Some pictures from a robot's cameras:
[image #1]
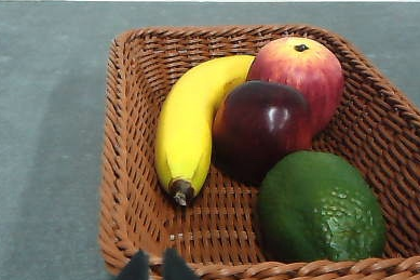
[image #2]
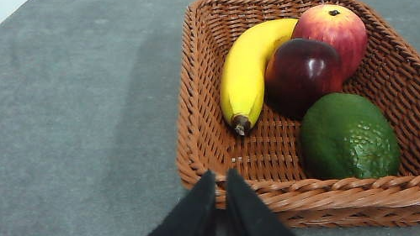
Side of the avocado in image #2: right.
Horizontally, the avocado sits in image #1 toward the right.
